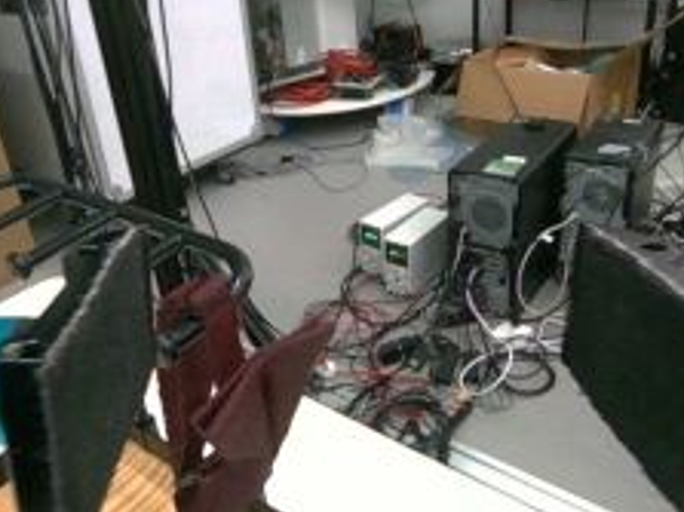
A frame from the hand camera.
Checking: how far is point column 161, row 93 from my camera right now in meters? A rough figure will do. approximately 1.3 metres
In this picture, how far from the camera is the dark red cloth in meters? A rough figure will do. approximately 0.2 metres
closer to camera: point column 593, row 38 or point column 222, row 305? point column 222, row 305
